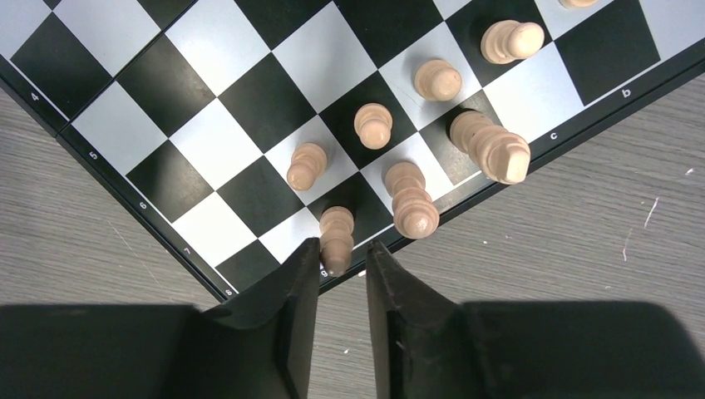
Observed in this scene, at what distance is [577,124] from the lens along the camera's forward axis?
0.505 ft

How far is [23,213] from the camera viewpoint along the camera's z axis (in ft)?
0.662

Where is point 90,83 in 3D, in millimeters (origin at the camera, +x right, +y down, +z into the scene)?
(-113, -53, 156)

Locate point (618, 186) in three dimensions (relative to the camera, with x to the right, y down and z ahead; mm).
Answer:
(138, -9, 181)

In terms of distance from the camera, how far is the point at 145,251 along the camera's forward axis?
20.9 cm

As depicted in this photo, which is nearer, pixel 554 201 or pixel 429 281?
pixel 554 201

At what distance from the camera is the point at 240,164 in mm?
167

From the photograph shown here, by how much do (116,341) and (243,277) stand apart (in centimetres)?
16.7

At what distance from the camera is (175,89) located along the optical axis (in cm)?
15.5

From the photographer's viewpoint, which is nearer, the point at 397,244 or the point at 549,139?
the point at 549,139

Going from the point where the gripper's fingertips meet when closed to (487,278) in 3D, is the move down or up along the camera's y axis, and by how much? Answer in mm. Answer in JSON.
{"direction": "down", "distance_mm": 25}

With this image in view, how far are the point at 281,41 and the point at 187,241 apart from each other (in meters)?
0.110

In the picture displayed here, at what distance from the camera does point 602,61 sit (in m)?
0.144

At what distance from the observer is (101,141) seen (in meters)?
0.166

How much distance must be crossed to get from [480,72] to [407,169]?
0.049m

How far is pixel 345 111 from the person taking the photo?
0.156 metres

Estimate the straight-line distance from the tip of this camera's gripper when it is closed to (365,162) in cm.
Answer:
4.1

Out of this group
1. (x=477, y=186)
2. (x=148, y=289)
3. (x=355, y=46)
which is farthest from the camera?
(x=148, y=289)

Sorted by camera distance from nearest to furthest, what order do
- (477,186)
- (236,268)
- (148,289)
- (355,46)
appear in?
(355,46) → (477,186) → (236,268) → (148,289)

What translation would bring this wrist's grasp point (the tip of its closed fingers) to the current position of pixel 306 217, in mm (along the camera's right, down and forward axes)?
(-17, -11, 27)

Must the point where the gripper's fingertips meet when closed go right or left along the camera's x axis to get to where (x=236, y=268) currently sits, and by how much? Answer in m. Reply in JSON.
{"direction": "left", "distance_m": 0.056}

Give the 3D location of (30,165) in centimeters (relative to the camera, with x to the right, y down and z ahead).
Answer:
(-17.0, -2.0, 19.0)

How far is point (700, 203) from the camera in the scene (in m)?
0.183

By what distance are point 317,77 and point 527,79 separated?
8.7cm

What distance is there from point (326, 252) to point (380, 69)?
7.8 cm

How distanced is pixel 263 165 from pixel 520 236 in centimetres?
14.1
